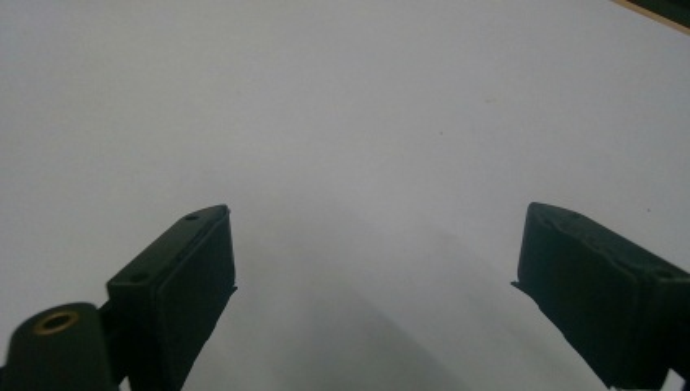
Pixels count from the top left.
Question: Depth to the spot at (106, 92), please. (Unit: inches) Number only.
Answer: 6.8

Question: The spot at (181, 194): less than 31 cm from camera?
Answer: Yes.

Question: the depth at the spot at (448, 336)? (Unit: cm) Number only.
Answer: 12.9

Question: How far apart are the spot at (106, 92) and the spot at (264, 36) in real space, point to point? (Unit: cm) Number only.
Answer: 9.5

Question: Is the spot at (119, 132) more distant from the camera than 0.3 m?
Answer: No.

